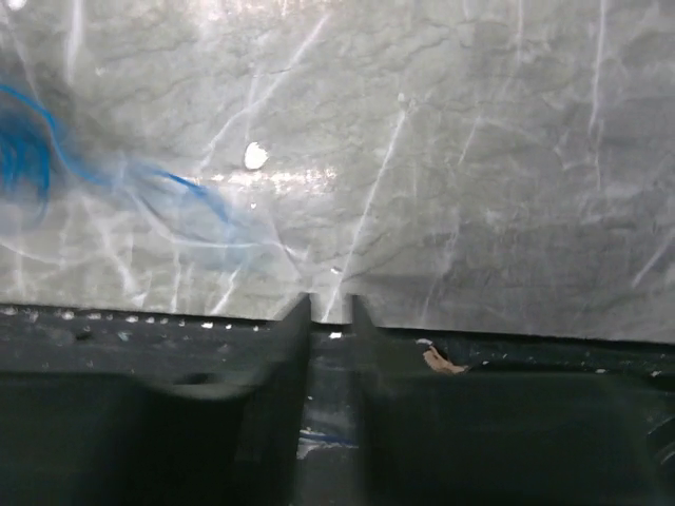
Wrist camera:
Of point (x=258, y=267) and point (x=638, y=220), the lower depth value goes to point (x=638, y=220).
Point (x=46, y=28) has a depth from the camera of 156mm.
Seen from the camera, of point (x=415, y=212) and point (x=177, y=270) the further one is point (x=177, y=270).
Relative to the camera, point (x=19, y=283) sits at a depth of 213mm.
